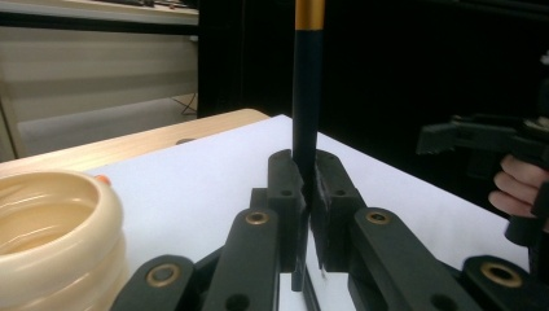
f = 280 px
### Give me the range from the camera to the spot near (304,117). A rough figure will do.
9 cm

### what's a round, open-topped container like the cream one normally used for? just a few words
holding small items

### If you measured straight from the point at (75,91) to the point at (337,86) with a ruler, what would you get? A rough figure will do.
122 cm

### Length of the straight line joining the spot near (304,117) and the point at (506,165)? A rough figure will do.
27 cm

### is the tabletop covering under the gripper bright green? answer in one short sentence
no, the covering is white.

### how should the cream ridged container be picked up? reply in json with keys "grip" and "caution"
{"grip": "close gently around the outside or pinch the rim", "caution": "keep it upright and don't squeeze too hard"}

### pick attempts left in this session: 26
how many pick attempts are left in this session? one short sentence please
there are 26 pick attempts left.

